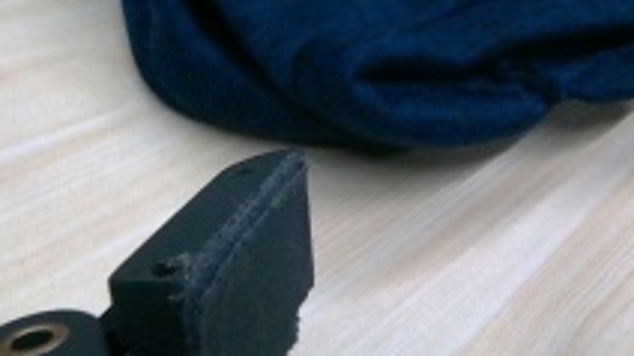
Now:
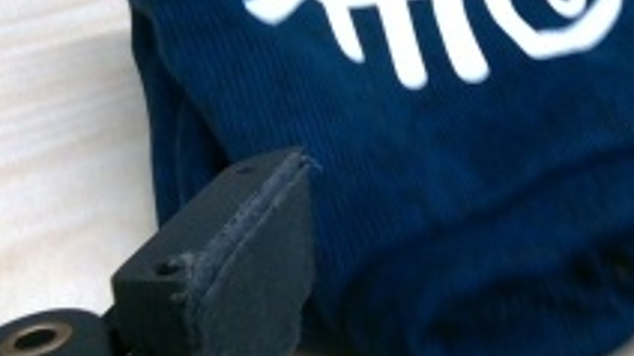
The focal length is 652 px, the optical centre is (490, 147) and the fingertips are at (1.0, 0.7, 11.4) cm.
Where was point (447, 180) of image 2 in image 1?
[379, 3]
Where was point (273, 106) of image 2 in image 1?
out of view
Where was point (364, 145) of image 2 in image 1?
out of view
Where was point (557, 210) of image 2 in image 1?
[472, 22]
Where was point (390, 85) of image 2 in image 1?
out of view
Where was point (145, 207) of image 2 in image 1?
[119, 45]
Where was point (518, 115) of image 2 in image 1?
out of view
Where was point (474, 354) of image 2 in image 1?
[401, 99]
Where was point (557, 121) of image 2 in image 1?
out of view
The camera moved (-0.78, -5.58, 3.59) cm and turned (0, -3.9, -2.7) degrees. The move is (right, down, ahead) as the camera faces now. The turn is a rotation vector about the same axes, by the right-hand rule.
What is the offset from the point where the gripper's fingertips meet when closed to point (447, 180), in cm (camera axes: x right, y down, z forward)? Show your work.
Same point in image 1: (379, 3)
Lens distortion: small
Corrected for the turn = (379, 3) rotated by (0, 3.9, 2.7) degrees = (431, 0)
Parallax in y = 0 - 180 = -180 px
Pixels from centre = 0 - 147 = -147 px
Depth = (focal length · move down - pixels from centre · move ahead) / parallax = (652 · (-5.58) - (-147) · 3.59) / (-180) = (-3638.16 - (-527.73)) / (-180) = -3110.43 / (-180) = 17.3 cm
Right of the camera = (x - centre x) · depth / focal length = (447 - 490) · 17.3 / 652 = -1.1 cm
Down from the camera = (y - centre y) · depth / focal length = (180 - 147) · 17.3 / 652 = 0.9 cm
From the fingertips = (right, down, depth) - fingertips = (-1.1, 0.9, 17.3) - (1.0, 0.7, 11.4) = (-2.1, 0.2, 5.9) cm
Is that point where the fingertips would close? no
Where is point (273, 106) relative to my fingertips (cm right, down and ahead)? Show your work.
Same point in image 1: out of view, so can't triangulate
Depth by eye ≈ 15.4 cm
Right of the camera = (x - centre x) · depth / focal length = (273 - 490) · 15.4 / 652 = -5.1 cm
Down from the camera = (y - centre y) · depth / focal length = (106 - 147) · 15.4 / 652 = -1.0 cm
From the fingertips = (right, down, depth) - fingertips = (-5.1, -1.0, 15.4) - (1.0, 0.7, 11.4) = (-6.1, -1.7, 4.0) cm
Is that point where the fingertips would close? no
